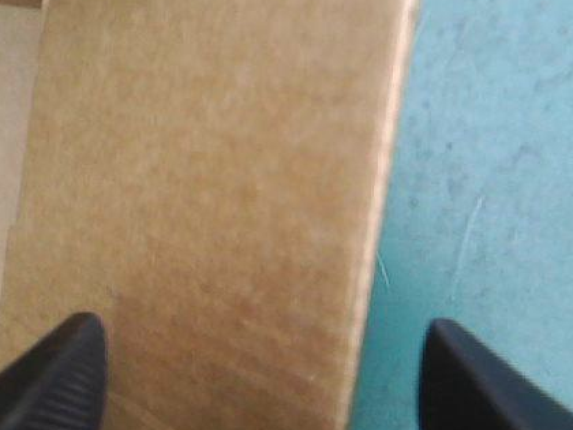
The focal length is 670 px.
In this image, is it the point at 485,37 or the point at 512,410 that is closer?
the point at 512,410

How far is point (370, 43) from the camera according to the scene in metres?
0.096

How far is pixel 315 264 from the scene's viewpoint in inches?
4.00

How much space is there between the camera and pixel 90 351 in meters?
0.110

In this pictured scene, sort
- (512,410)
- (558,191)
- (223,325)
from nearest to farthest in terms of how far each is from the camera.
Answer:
(512,410) → (223,325) → (558,191)

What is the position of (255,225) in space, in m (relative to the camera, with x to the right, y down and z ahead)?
(-0.005, 0.002, 0.110)

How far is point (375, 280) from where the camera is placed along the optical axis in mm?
213

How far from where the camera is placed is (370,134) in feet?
0.313

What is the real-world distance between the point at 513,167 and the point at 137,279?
0.427ft

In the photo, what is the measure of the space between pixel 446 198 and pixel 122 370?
0.120m

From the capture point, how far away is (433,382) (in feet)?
0.373

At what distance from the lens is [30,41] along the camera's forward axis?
21.8 centimetres

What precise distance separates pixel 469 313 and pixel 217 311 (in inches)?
4.70

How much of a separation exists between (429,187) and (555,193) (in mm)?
37

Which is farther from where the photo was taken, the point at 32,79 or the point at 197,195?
the point at 32,79

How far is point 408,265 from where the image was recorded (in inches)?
8.38

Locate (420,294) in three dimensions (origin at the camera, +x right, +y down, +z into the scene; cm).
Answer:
(4.1, 2.4, 21.3)
